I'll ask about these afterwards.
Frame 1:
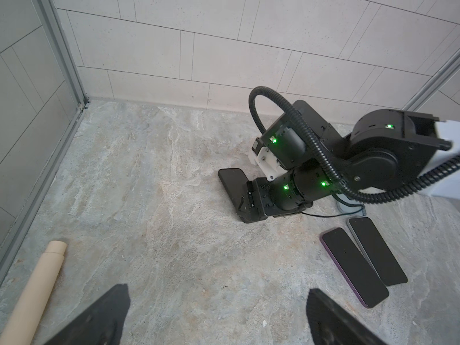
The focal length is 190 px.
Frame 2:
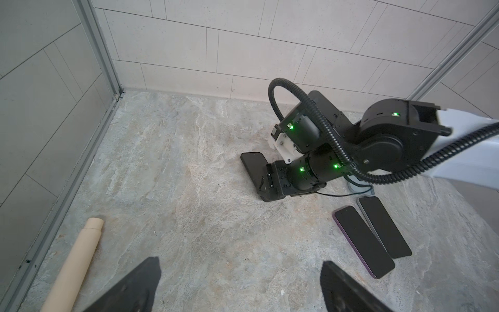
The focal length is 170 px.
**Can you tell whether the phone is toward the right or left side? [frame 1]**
right

